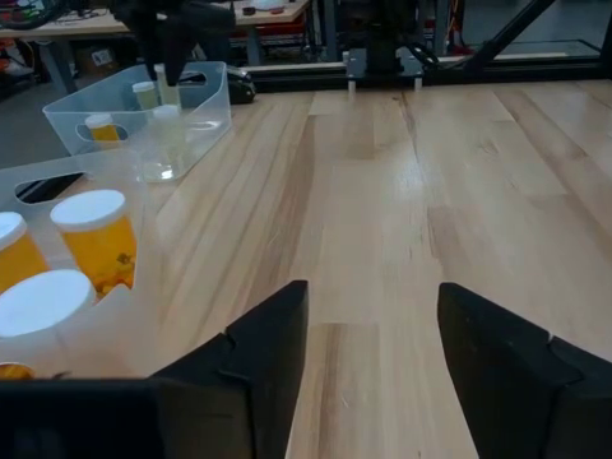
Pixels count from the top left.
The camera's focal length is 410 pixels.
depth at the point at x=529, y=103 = 56.0 centimetres
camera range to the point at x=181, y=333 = 28.3 centimetres
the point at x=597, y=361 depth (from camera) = 6.1 centimetres
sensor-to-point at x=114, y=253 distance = 29.5 centimetres
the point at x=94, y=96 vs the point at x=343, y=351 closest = the point at x=343, y=351
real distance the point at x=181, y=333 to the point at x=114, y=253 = 7.3 centimetres
